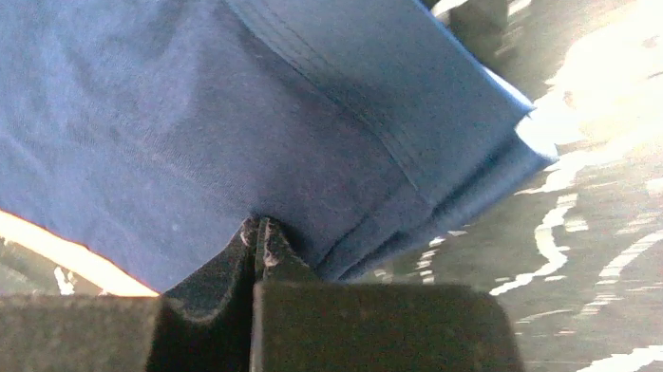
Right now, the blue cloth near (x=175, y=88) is 56 mm from the gripper tips.
